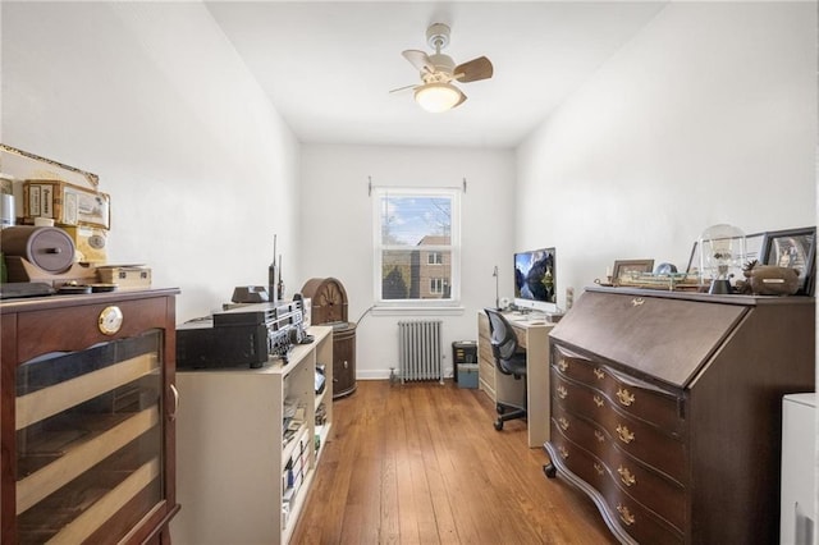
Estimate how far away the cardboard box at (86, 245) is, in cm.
109.1
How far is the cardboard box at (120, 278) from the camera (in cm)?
109.8
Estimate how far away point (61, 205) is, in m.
0.997
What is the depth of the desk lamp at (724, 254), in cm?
159.8
